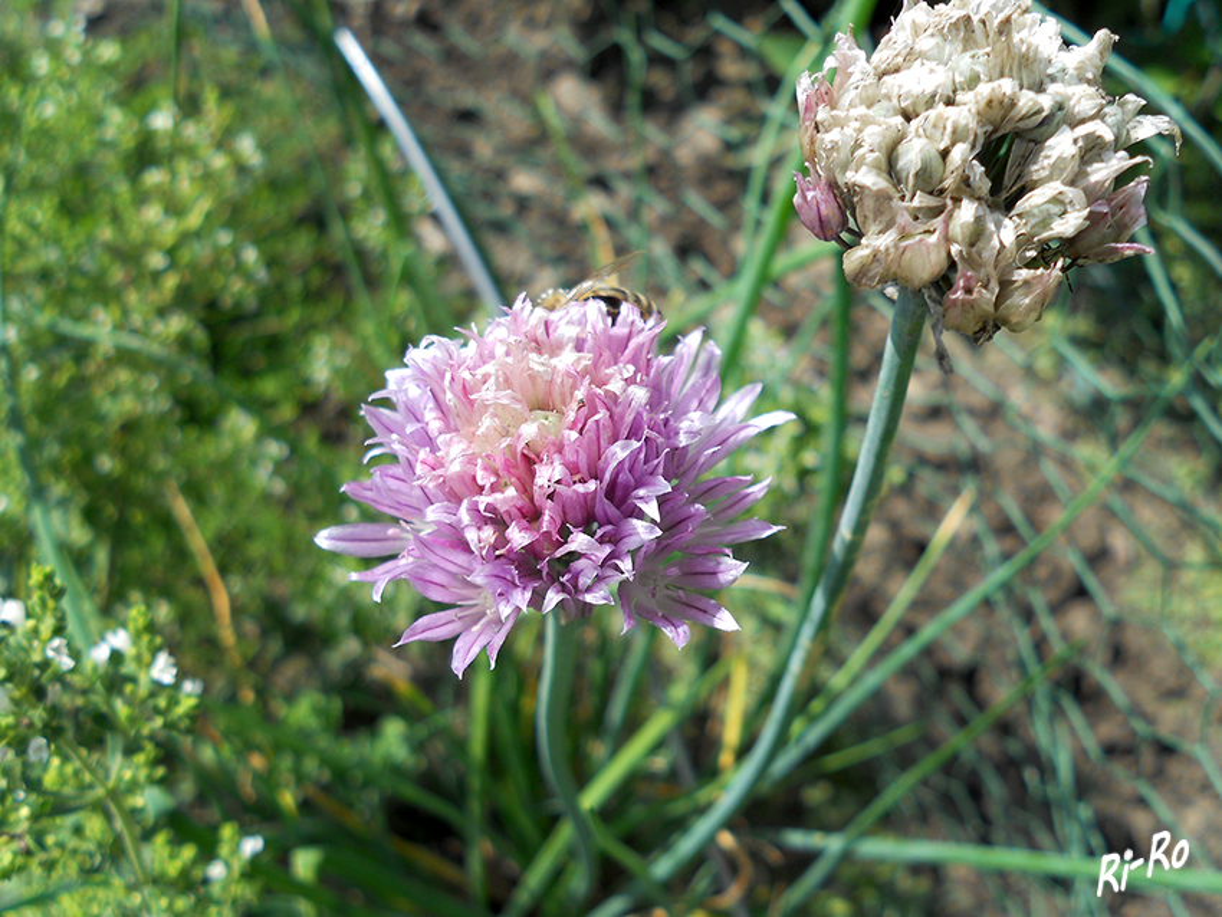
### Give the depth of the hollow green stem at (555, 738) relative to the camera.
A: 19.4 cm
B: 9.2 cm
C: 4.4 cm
B

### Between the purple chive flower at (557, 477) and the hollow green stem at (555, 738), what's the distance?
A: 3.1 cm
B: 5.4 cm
A

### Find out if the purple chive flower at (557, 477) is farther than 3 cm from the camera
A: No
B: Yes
B

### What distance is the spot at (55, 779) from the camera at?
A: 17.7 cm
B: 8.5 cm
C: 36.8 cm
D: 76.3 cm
B

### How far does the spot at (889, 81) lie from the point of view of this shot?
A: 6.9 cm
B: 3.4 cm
A

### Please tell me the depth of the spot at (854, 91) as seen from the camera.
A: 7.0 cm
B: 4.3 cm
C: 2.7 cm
A

